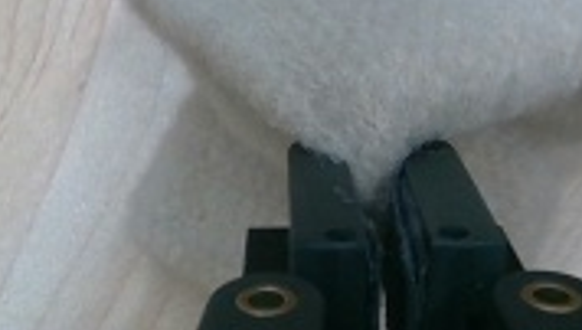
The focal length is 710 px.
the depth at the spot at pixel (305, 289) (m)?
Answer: 0.078 metres
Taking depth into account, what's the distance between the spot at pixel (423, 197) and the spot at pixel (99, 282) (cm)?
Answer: 8.3 centimetres
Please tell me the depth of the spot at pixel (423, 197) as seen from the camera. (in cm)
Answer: 9.2 centimetres
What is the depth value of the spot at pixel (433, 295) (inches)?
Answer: 3.2 inches
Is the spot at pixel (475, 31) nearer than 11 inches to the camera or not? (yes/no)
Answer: Yes
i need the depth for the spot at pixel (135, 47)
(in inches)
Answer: 6.4 inches
